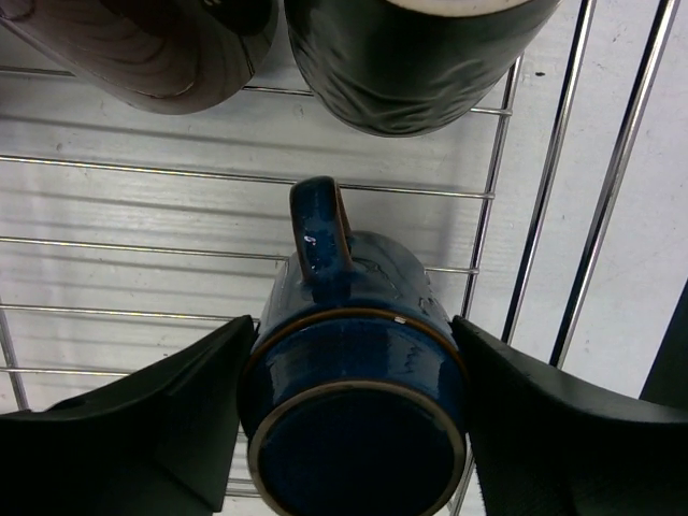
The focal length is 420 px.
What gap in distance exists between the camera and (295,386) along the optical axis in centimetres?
9.0

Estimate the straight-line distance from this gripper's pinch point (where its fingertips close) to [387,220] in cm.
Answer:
5.2

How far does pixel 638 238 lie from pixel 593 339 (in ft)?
0.174

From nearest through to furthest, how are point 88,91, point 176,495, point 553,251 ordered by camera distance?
point 176,495, point 88,91, point 553,251

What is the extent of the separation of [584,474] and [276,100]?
0.503 ft

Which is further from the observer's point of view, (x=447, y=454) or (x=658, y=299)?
(x=658, y=299)

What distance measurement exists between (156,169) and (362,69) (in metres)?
0.123

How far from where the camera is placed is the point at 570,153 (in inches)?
6.78

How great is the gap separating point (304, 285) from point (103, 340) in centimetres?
15.1

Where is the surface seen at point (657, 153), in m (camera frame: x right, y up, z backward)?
(0.126, 0.046, -0.172)

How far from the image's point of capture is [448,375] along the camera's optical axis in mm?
98

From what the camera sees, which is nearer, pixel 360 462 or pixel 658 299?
pixel 360 462

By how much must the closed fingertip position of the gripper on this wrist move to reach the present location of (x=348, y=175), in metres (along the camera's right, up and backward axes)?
(0.000, 0.055, -0.026)

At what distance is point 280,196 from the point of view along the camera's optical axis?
0.588ft

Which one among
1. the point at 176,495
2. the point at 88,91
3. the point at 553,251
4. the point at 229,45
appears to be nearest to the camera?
the point at 176,495

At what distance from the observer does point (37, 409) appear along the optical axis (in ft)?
0.734

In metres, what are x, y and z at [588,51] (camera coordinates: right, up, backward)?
(0.089, 0.081, -0.158)

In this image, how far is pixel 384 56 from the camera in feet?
0.246

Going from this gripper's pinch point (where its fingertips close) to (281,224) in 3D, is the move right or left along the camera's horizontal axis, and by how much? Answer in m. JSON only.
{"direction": "left", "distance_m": 0.030}

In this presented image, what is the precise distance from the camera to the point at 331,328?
97 millimetres

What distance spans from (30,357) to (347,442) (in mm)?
201

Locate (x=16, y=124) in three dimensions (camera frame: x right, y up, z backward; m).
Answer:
(-0.135, 0.056, -0.168)

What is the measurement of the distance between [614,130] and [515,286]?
2.98 inches

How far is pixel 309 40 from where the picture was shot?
0.303 ft

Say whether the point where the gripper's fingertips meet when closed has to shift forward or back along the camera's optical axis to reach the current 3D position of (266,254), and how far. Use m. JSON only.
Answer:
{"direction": "forward", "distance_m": 0.040}

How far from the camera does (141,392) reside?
8.4cm

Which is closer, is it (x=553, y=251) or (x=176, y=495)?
(x=176, y=495)
